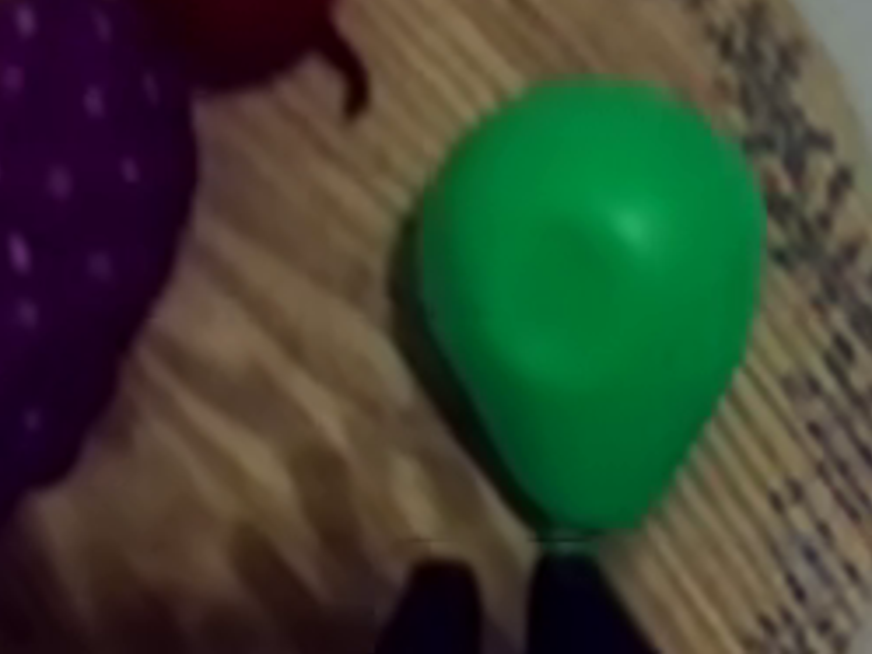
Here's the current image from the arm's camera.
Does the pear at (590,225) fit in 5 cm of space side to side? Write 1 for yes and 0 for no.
0
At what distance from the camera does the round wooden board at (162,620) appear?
Approximately 28.0 cm
